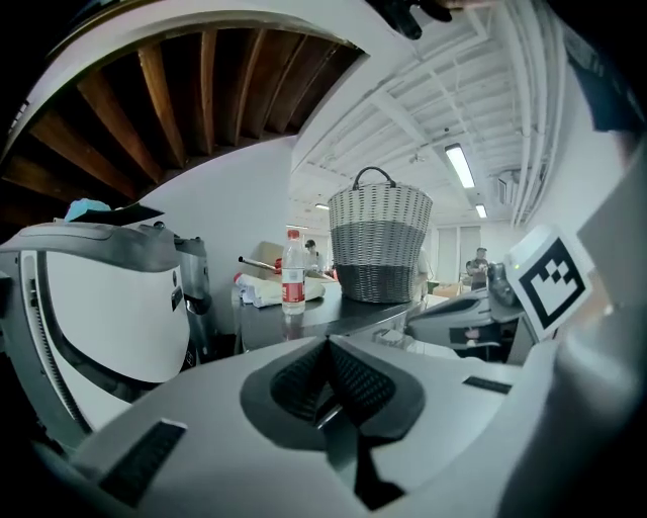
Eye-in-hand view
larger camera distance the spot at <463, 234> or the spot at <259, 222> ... spot at <463, 234>
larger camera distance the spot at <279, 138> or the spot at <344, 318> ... spot at <279, 138>
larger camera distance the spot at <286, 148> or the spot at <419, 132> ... spot at <286, 148>
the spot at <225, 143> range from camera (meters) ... 1.16
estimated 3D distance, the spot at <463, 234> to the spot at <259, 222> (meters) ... 5.91
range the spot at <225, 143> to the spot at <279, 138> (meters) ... 0.63
